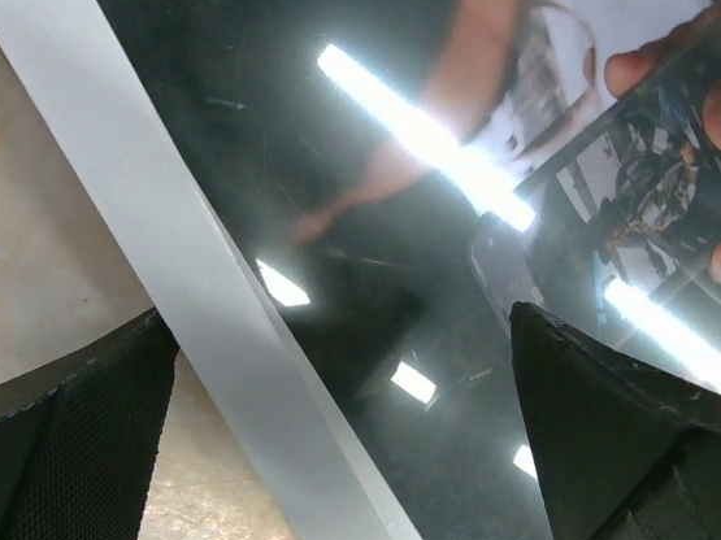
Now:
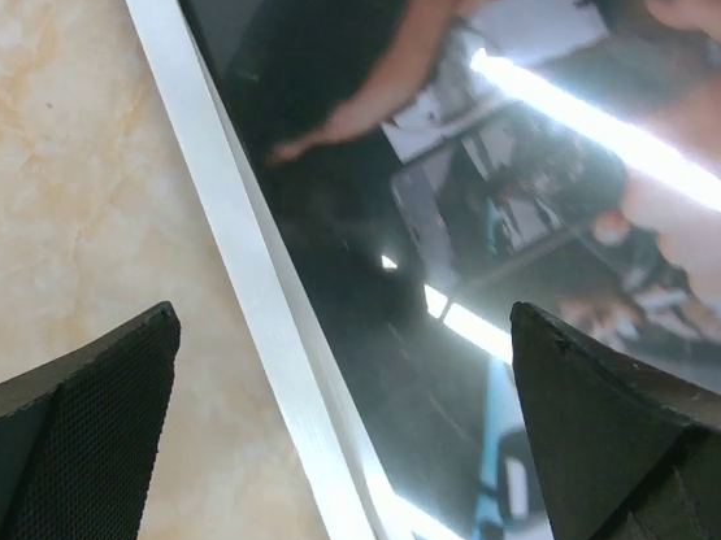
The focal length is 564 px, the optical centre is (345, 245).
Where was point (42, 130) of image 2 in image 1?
out of view
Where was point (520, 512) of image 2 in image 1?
out of view
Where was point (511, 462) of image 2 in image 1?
out of view
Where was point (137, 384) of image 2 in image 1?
on the gripper
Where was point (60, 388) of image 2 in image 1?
on the gripper
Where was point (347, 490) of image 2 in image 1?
out of view
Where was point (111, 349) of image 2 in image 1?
on the gripper
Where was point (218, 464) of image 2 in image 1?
out of view
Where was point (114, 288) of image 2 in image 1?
out of view
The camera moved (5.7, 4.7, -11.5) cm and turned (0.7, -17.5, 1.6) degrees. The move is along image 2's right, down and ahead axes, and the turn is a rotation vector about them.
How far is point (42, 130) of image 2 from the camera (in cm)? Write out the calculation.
Match in image 1: out of view, so can't triangulate
Depth by eye ≈ 27.2 cm
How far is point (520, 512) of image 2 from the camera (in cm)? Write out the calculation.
Match in image 1: out of view, so can't triangulate
Depth by eye ≈ 28.5 cm
